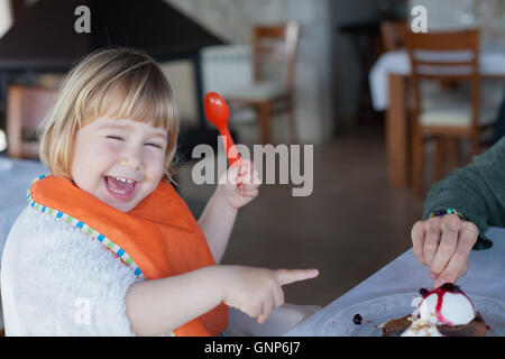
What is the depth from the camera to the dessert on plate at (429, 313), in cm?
64.0
